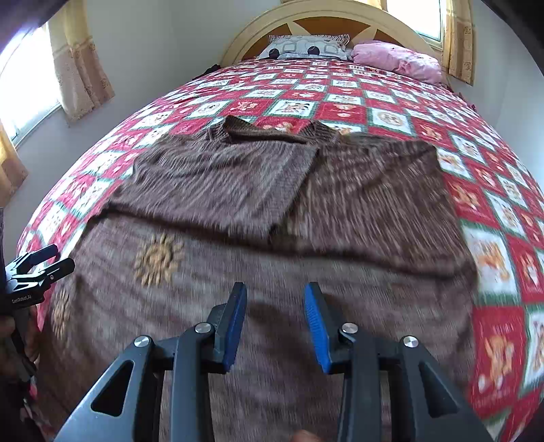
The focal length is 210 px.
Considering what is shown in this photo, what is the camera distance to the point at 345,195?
166mm

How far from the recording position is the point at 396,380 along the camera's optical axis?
5.1 centimetres

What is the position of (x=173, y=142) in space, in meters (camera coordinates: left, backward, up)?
(0.158, -0.279, 0.144)

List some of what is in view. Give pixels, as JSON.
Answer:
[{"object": "grey patterned pillow", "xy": [306, 46]}, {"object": "curved headboard", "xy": [340, 23]}, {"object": "pink pillow", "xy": [397, 57]}]

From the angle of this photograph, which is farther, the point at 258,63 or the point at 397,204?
the point at 258,63

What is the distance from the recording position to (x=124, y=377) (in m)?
0.043

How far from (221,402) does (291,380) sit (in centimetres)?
4.4

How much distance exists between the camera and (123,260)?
0.163 m

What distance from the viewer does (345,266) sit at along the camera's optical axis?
0.131 metres

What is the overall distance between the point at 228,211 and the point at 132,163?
0.279 metres

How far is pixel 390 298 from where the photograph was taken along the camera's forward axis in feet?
0.365

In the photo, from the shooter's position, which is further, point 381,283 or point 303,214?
point 303,214

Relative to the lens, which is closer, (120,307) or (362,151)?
(120,307)

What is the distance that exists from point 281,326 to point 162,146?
30.2 centimetres

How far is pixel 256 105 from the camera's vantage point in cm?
36.1

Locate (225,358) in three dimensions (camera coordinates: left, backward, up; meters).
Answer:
(0.017, -0.061, -0.043)

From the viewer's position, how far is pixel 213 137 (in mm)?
276

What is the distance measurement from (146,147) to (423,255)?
1.505 ft
